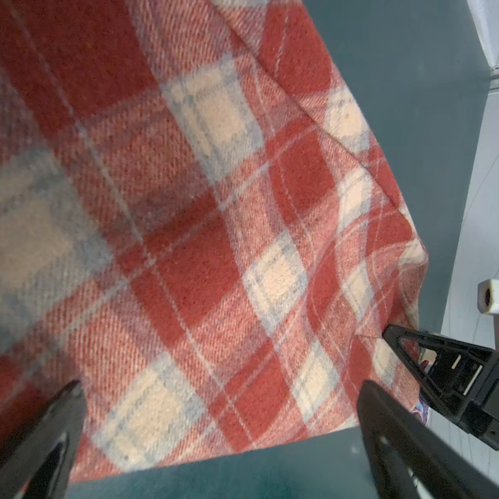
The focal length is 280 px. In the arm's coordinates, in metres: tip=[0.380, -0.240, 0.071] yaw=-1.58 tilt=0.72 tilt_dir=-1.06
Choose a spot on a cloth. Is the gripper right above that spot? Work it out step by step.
Cloth: pixel (114, 205)
Going straight down, the gripper lands at: (167, 357)
Error right in the image ≈ -0.020 m
Error up in the image ≈ 0.063 m
Image right, in the arm's axes = (cos(yaw), sin(yaw)) = (cos(-1.58), sin(-1.58)) = (-0.009, -1.000)
Image up, in the arm's axes = (-sin(yaw), cos(yaw)) = (1.000, -0.009)
Move = error right × image right + error up × image up = -0.020 × (-0.009, -1.000) + 0.063 × (1.000, -0.009) = (0.063, 0.019) m
Goal = tip + move = (0.380, -0.240) + (0.063, 0.019) = (0.443, -0.221) m
Length of the move = √(0.063² + 0.019²) = 0.066 m
Lined up (within 0.02 m)? 0.066 ≥ 0.02, so no
